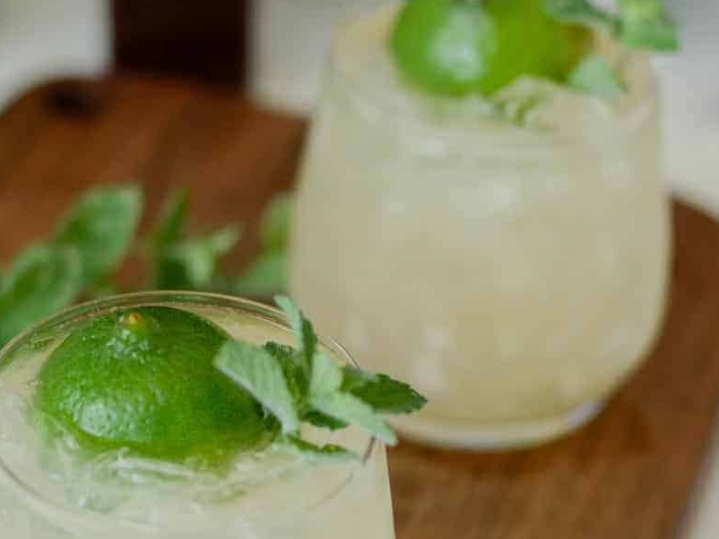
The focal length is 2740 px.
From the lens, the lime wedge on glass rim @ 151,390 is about 52.0cm away.
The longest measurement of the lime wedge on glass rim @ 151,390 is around 4.5cm.
